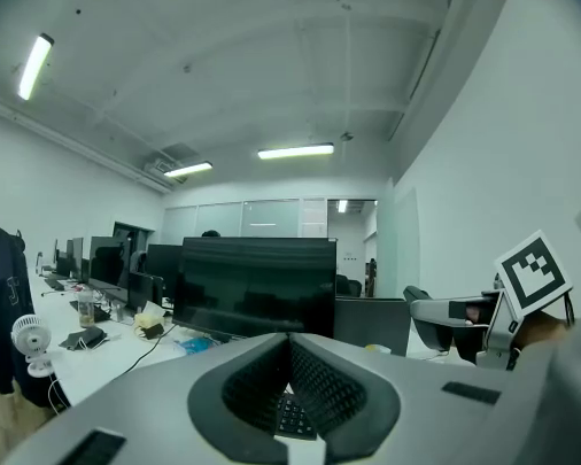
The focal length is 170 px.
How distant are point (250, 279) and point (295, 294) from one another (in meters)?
0.180

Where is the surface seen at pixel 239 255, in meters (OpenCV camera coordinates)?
(-0.201, 0.089, 0.660)

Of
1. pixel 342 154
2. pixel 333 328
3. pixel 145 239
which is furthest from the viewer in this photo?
pixel 145 239

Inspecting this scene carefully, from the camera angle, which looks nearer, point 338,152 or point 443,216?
point 443,216

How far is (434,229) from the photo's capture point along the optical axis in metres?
1.880

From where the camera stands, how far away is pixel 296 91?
100.94 inches

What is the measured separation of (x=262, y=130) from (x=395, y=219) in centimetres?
332.8

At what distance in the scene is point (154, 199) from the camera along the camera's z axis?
4.905 meters

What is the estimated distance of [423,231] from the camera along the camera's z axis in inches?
84.10

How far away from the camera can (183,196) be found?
4.838 meters

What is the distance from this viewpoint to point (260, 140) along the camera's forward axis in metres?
3.883

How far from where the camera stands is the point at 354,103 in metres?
2.680

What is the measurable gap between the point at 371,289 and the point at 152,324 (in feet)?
12.646

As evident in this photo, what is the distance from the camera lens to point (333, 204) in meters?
3.903

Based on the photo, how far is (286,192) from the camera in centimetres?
398.7

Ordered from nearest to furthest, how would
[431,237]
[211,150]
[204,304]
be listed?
[204,304] → [431,237] → [211,150]

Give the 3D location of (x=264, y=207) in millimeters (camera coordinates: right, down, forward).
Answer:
(-606, -600, 4050)

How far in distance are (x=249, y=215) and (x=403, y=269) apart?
340.9cm

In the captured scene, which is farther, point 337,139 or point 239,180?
point 239,180

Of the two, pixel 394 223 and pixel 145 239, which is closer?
pixel 394 223

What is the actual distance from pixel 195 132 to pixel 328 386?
472.6 centimetres

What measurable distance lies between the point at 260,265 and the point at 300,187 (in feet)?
11.518

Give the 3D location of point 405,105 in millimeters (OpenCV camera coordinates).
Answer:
(2049, -2341, 2446)
